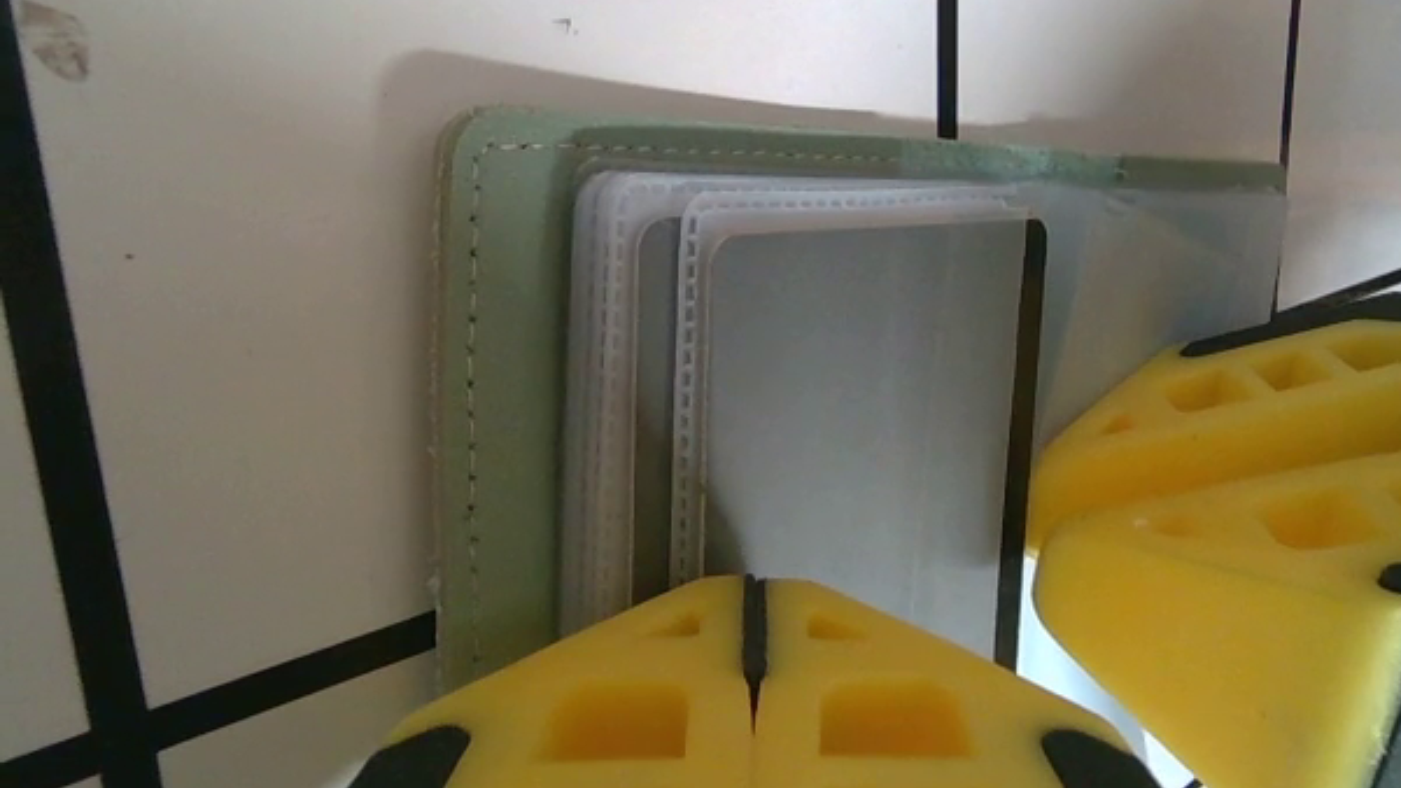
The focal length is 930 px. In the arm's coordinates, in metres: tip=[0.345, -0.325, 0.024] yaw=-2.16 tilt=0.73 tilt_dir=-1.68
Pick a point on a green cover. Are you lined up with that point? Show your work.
Green cover: pixel (516, 162)
Spot straight below the gripper: (669, 570)
Error right in the picture ≈ -0.018 m
Error up in the picture ≈ 0.047 m
Picture right, in the arm's axes = (cos(yaw), sin(yaw)) = (cos(-2.16), sin(-2.16)) = (-0.556, -0.831)
Picture up, in the arm's axes = (-sin(yaw), cos(yaw)) = (0.831, -0.556)
Move = error right · picture right + error up · picture up = -0.018 · (-0.556, -0.831) + 0.047 · (0.831, -0.556) = (0.049, -0.011) m
New position = tip + move = (0.345, -0.325) + (0.049, -0.011) = (0.394, -0.336) m
Length of the move = √(0.049² + (-0.011)²) = 0.050 m
Lined up (within 0.02 m)? 0.050 ≥ 0.02, so no
